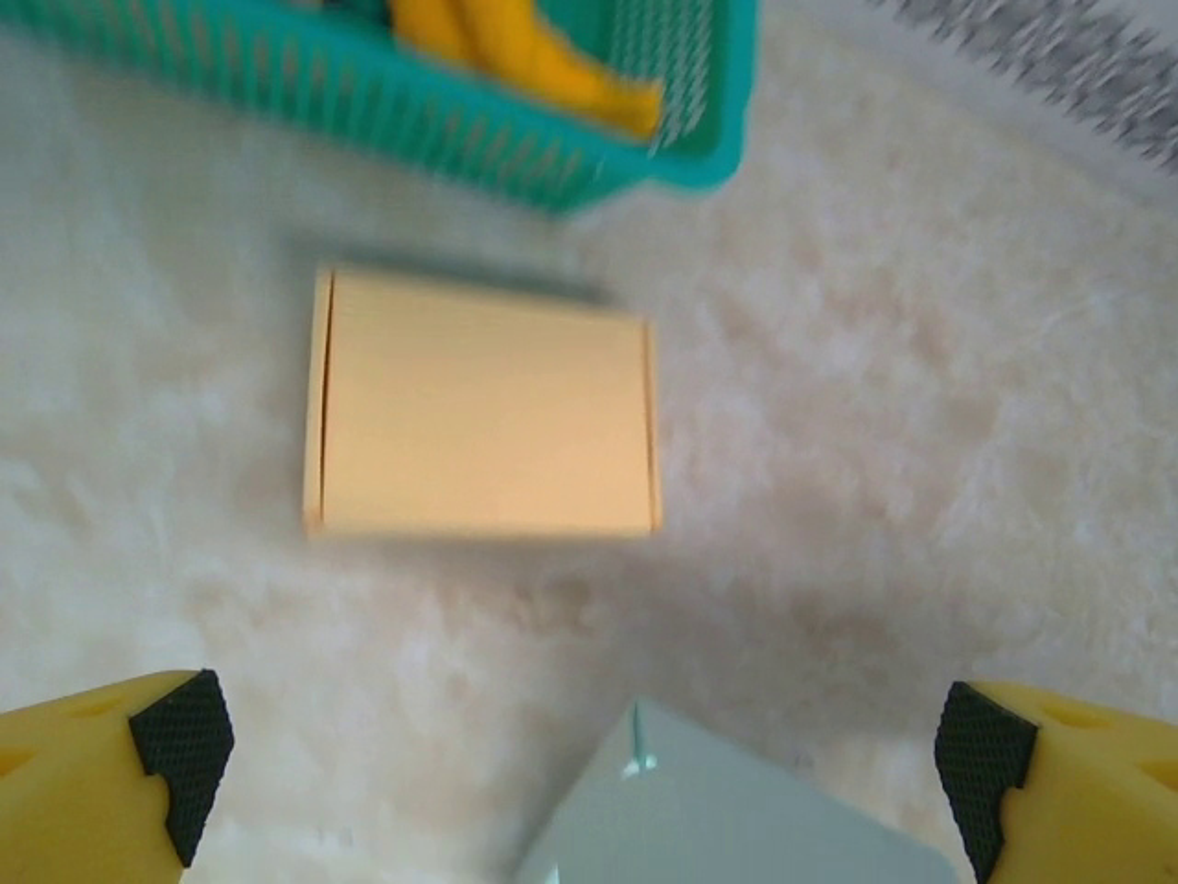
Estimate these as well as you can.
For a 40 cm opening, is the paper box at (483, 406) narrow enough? yes
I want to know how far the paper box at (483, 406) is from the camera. 0.303 m
